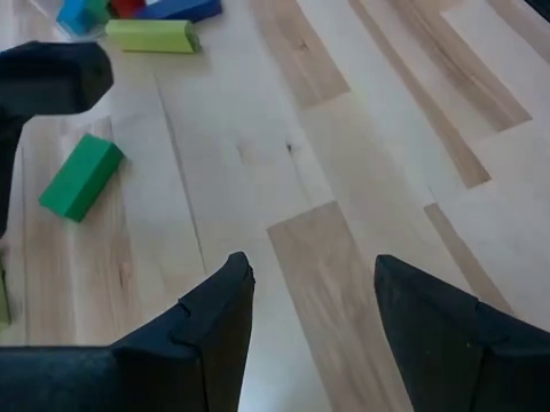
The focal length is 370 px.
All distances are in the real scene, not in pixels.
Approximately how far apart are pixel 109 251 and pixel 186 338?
8.16 inches

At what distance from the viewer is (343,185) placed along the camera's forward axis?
9.03 inches

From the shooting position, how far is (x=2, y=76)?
0.144 meters

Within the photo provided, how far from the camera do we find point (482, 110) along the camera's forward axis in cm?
23.1

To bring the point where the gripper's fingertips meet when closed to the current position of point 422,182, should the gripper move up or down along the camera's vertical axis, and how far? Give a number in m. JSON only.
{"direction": "up", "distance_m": 0.034}

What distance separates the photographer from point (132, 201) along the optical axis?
25.8 cm

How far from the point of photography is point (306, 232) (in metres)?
0.221

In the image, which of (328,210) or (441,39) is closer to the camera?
(328,210)

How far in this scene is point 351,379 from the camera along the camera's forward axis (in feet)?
0.601

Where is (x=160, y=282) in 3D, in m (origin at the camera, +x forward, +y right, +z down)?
(0.228, -0.070, 0.047)

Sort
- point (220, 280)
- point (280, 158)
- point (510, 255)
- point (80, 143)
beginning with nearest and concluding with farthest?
point (220, 280) → point (510, 255) → point (280, 158) → point (80, 143)

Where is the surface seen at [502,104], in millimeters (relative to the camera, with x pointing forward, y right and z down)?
(230, 143, -64)

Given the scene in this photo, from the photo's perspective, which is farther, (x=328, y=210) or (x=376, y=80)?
(x=376, y=80)

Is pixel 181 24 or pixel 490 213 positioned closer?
pixel 490 213

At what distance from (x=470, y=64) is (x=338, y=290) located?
6.99 inches

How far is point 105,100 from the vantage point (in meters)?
0.308

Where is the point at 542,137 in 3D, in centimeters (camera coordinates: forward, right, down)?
(21.5, 15.8, -4.0)

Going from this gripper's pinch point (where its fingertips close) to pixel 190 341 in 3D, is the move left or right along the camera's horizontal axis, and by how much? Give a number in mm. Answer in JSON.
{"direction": "left", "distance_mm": 25}

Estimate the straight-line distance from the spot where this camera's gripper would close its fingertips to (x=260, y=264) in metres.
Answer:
0.112

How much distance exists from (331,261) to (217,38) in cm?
21.5

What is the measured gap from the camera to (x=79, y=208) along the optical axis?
0.256 metres

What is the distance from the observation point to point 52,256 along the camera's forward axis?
0.253m

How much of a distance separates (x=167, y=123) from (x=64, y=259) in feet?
0.395

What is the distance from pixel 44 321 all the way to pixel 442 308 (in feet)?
0.809

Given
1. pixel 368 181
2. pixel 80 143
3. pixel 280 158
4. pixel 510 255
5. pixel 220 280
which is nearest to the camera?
pixel 220 280

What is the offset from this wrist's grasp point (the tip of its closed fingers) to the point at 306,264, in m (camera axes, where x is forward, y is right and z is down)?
(0.104, 0.007, 0.014)
